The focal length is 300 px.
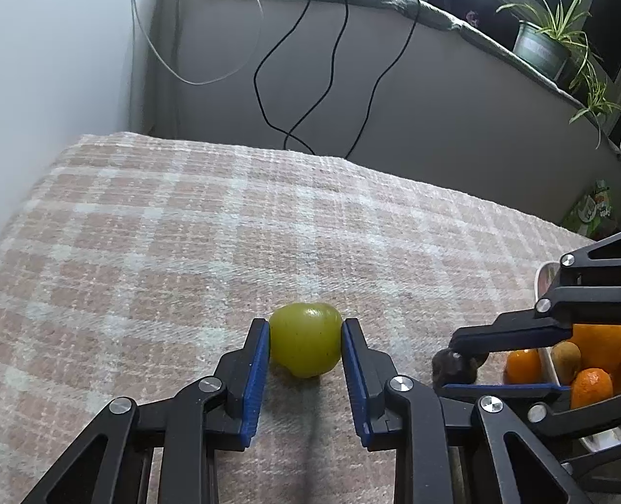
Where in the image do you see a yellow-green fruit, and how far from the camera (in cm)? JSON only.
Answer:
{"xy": [305, 346], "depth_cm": 11.2}

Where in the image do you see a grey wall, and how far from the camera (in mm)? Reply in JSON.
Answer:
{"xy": [410, 95], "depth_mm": 460}

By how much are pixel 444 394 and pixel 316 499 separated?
69 mm

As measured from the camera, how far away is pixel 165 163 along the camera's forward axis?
0.647 ft

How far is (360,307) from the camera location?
16.3 cm

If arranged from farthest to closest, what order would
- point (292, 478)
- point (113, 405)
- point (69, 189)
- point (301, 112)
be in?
point (301, 112), point (69, 189), point (292, 478), point (113, 405)

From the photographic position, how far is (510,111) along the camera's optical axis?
1.564 ft

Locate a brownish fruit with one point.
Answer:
(566,360)

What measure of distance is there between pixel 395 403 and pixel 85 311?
139 millimetres

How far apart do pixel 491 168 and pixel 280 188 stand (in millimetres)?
594

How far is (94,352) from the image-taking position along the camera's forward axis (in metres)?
0.105

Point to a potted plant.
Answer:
[552,41]

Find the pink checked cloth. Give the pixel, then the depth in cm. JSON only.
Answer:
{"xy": [164, 243], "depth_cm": 15.4}

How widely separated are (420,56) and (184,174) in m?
0.437

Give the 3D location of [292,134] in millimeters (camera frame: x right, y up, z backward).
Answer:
(-31, 203, -494)

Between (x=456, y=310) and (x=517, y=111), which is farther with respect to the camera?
(x=517, y=111)

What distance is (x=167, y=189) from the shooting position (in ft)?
0.596

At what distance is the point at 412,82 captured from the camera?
0.441 m

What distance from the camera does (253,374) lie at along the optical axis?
0.085 meters

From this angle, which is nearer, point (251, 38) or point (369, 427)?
point (369, 427)

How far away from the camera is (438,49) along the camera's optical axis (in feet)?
1.288

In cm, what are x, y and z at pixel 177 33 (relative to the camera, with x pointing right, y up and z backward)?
(-20.8, 34.4, -34.9)
